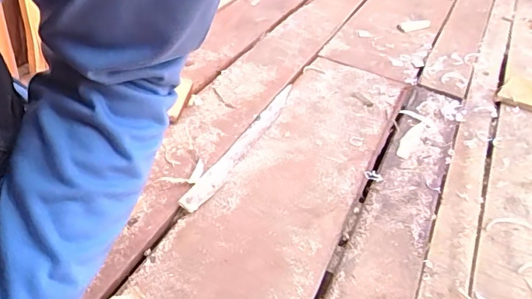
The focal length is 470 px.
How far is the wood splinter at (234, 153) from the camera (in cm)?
69.7
